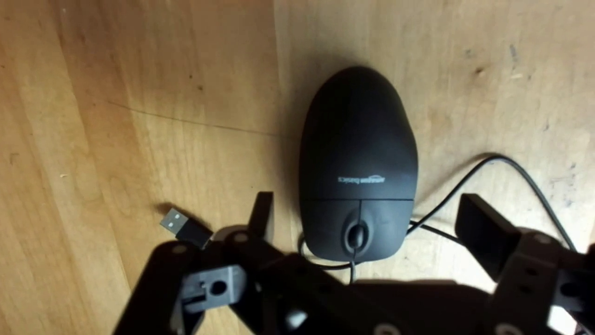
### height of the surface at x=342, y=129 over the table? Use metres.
The surface at x=342, y=129 is 0.027 m above the table.

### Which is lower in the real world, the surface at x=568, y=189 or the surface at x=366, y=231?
Of the surface at x=568, y=189 and the surface at x=366, y=231, the surface at x=568, y=189 is lower.

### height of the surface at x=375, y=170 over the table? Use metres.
Measured up from the table, the surface at x=375, y=170 is at 0.032 m.

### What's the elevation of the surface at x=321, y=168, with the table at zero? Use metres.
The surface at x=321, y=168 is 0.030 m above the table.

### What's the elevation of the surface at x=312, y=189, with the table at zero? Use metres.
Relative to the table, the height of the surface at x=312, y=189 is 0.028 m.

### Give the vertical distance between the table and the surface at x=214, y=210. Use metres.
The surface at x=214, y=210 is 0.000 m above the table.

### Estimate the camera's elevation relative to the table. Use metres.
The lens's height over the table is 0.186 m.

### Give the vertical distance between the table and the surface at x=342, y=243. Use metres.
The surface at x=342, y=243 is 0.029 m above the table.

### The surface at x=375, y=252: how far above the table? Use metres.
The surface at x=375, y=252 is 0.026 m above the table.

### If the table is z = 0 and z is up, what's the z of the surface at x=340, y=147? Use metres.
The surface at x=340, y=147 is 0.030 m above the table.

